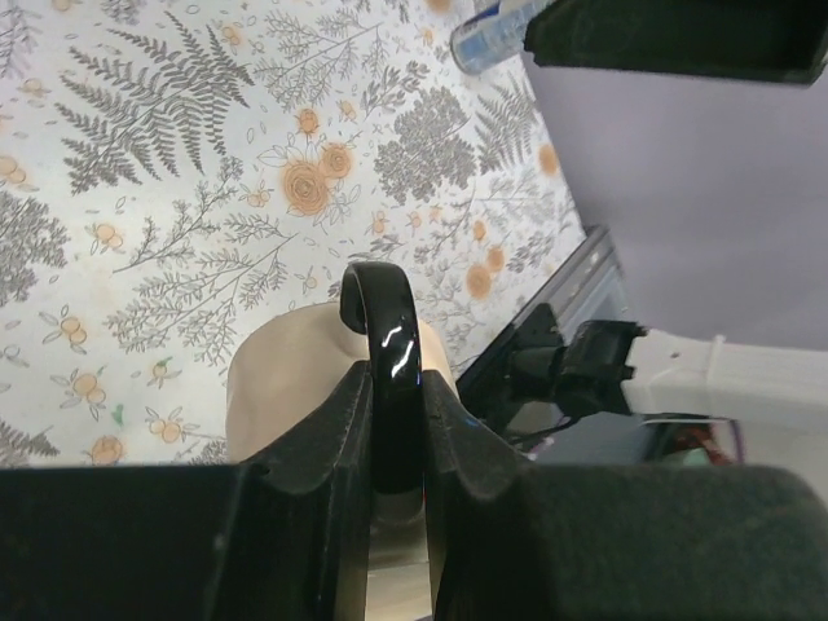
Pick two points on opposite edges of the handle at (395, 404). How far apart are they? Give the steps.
Physical size ~ 6.2 cm
Edge pixels: (368, 262), (411, 489)
Size in the image = sqrt((411 - 368)**2 + (489 - 262)**2) = 231 px
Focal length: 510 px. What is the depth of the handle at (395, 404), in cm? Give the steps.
Distance from the camera = focal length * physical size / size in the image = 510 * 6.2 / 231 = 13.7 cm
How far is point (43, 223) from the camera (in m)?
0.293
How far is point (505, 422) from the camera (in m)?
0.559
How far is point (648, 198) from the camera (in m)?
0.669
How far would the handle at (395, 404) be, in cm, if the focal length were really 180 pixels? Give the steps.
Distance from the camera = focal length * physical size / size in the image = 180 * 6.2 / 231 = 4.8 cm
